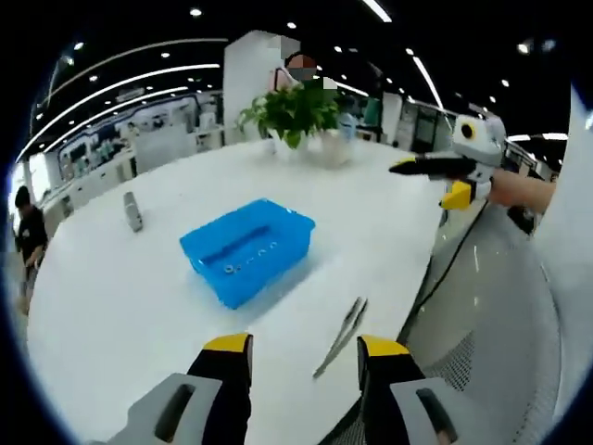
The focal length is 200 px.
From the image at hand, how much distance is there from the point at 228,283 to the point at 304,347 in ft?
0.35

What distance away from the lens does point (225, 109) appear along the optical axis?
2.62m

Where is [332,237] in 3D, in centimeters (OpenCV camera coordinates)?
(4.6, -0.4, 35.1)

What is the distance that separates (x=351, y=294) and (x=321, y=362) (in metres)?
0.10

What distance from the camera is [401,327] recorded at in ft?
0.69

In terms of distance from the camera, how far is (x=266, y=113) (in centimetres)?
59.7

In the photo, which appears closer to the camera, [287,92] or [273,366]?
[273,366]

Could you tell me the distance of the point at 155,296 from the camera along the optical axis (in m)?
0.21

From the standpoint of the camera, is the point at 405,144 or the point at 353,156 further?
the point at 405,144

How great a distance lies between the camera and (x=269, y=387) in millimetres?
150

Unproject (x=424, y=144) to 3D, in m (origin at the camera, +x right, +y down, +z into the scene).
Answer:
(3.011, -2.449, 3.881)

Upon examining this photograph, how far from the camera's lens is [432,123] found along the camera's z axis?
347.2 centimetres

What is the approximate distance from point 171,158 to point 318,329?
176.3 cm

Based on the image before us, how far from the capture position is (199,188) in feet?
1.65

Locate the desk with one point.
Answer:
(112, 279)

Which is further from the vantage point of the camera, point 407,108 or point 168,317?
point 407,108

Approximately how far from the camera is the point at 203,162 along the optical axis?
731mm

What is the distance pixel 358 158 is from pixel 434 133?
458.9 cm
